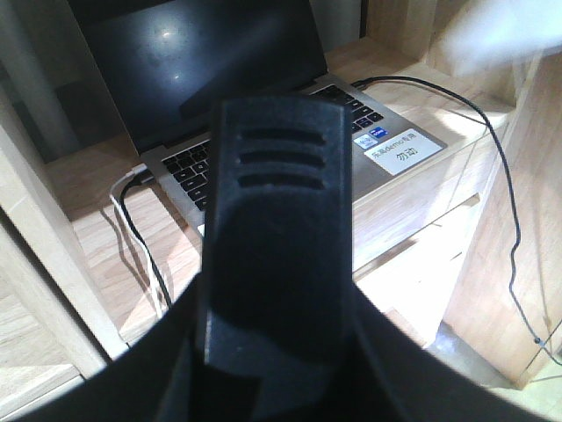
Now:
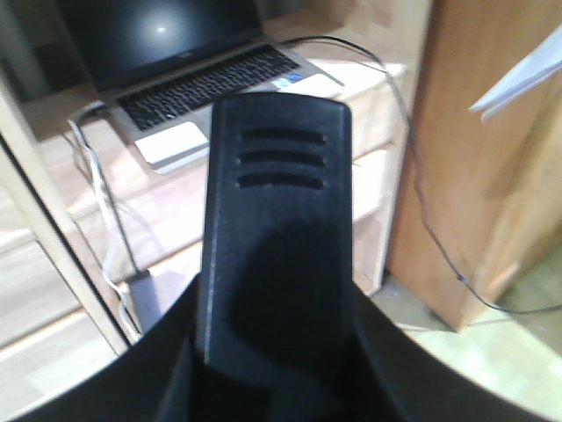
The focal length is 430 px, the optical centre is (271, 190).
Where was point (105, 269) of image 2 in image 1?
hidden
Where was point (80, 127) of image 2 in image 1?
[122, 201]
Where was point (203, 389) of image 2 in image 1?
on the gripper
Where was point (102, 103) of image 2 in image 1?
[147, 167]
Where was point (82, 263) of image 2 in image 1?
hidden
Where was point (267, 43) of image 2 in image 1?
[335, 85]
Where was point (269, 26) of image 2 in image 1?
[331, 62]
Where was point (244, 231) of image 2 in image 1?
moved
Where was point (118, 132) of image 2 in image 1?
[170, 209]
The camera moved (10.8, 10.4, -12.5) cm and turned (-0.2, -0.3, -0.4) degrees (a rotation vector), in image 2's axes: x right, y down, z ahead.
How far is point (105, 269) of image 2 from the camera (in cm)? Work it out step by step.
Same point in image 1: hidden, so can't triangulate
Depth by eye ≈ 59.7 cm
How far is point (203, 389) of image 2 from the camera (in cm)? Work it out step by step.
Same point in image 1: it moves with the camera, so can't triangulate
Depth by eye ≈ 8.8 cm
